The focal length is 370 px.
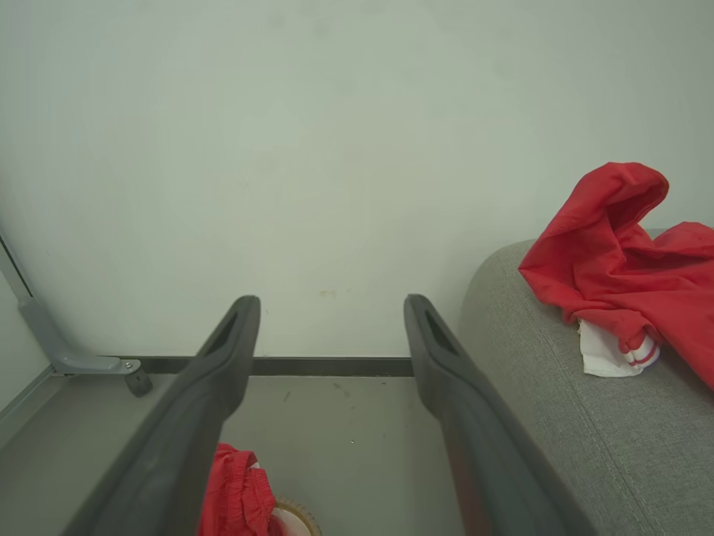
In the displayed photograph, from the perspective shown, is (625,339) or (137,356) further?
(137,356)

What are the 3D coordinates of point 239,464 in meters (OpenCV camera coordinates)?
(-0.142, 0.237, 0.425)

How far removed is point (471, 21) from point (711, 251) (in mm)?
376

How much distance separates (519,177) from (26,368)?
99.8 cm

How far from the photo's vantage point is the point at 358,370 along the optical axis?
752mm

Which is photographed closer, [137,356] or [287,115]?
[287,115]

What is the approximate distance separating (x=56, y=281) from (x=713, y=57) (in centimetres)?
114.0

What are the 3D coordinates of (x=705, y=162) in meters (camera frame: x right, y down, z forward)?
(0.483, -0.146, 0.514)

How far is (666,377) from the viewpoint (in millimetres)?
261

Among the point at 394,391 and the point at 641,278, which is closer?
the point at 641,278

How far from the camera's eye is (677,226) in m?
0.325

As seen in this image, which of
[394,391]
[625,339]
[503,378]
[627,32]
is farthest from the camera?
[394,391]

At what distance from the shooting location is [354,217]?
0.613 metres

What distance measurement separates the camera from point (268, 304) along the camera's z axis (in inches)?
27.77

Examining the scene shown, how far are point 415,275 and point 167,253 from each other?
0.458 m

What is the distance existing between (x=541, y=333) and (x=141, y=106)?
63.4cm

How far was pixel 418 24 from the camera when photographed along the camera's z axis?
1.605 feet

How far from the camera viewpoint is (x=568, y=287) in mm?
350

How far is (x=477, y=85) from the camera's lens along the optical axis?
0.510 meters

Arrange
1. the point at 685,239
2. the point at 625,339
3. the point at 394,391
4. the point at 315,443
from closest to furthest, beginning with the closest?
the point at 625,339
the point at 685,239
the point at 315,443
the point at 394,391

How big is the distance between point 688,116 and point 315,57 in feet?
1.641

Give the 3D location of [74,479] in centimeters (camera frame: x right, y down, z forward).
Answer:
(-50.0, 37.2, 59.7)

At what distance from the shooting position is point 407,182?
57.7cm
